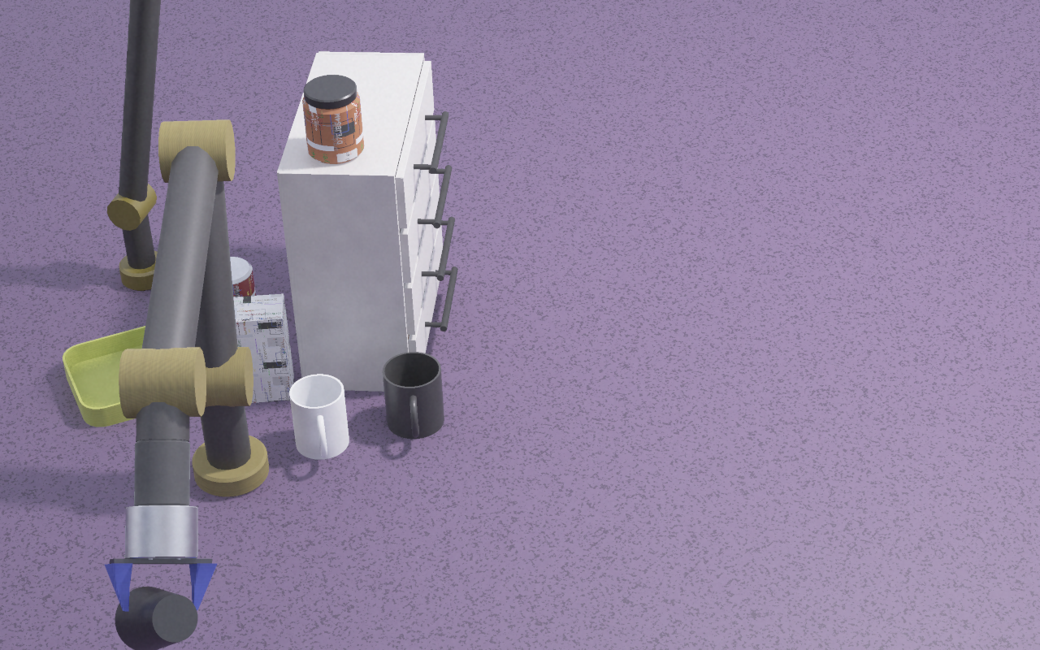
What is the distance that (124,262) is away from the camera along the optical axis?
3276 millimetres

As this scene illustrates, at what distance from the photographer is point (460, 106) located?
12.162 feet

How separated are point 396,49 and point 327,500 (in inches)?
51.33

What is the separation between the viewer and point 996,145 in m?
3.55

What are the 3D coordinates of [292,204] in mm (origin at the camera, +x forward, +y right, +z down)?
(2847, -325, -172)

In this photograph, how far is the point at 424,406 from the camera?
2919 mm

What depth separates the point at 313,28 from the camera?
396.3 centimetres

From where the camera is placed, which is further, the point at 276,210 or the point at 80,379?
the point at 276,210

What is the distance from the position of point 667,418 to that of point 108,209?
0.96 metres

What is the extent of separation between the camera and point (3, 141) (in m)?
3.65

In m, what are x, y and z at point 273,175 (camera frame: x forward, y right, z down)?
(3.538, -0.437, -0.266)

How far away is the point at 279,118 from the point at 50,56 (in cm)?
53.8

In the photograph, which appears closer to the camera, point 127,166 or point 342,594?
point 342,594

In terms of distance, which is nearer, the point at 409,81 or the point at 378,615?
the point at 378,615

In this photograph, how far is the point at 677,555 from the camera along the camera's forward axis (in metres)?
2.74

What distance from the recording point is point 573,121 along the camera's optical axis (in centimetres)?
365.4

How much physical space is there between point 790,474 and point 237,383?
0.80 meters
